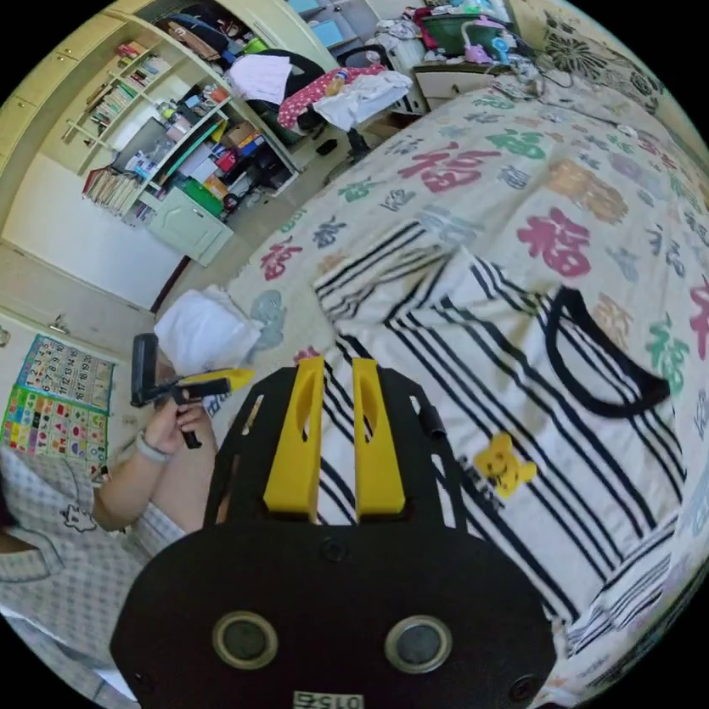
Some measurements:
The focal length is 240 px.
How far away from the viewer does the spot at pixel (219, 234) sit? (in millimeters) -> 1597
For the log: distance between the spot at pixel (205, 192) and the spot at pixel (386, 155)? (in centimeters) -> 174.1
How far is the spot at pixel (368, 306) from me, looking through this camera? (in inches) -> 13.3
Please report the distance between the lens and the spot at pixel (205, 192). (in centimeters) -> 141.5
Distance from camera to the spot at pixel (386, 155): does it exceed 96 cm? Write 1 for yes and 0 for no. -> 0
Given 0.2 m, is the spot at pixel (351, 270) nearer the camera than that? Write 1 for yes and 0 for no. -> 0
